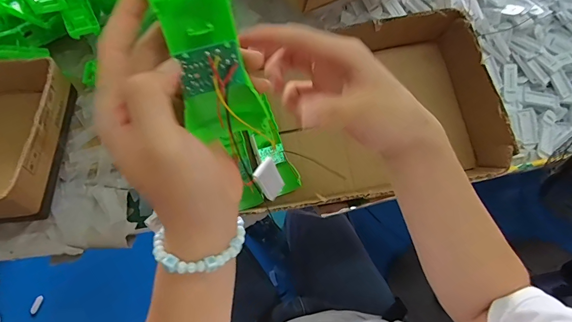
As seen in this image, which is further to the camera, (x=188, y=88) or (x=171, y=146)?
(x=188, y=88)

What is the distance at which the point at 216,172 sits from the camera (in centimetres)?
19.1

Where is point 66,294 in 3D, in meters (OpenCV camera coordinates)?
(-0.733, 0.444, 1.141)

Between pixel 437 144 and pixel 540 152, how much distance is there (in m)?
0.330

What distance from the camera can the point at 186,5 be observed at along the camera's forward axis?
0.617 ft

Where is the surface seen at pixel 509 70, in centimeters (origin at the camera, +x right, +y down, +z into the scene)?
(33.7, -13.7, 51.8)

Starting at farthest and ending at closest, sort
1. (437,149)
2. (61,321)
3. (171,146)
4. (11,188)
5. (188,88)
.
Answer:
1. (61,321)
2. (11,188)
3. (437,149)
4. (188,88)
5. (171,146)

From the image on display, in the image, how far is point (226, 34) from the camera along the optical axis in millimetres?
195

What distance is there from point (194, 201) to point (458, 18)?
427mm

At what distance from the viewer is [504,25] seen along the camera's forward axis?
0.509 meters

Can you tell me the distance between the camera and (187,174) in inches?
7.08

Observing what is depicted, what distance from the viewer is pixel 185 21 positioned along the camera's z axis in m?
0.191

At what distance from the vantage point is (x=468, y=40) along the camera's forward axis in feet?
1.460

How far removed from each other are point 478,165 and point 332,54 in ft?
1.111

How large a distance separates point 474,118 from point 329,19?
0.260 meters

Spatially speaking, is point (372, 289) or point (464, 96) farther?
point (372, 289)

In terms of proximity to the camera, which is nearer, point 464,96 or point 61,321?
point 464,96

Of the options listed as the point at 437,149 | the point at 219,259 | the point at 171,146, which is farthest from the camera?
the point at 437,149

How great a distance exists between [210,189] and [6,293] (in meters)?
1.297

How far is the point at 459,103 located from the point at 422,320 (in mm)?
361

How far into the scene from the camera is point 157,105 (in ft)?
0.547

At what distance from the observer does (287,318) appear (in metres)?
0.549

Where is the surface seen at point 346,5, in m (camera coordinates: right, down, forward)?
(0.094, -0.245, 0.538)
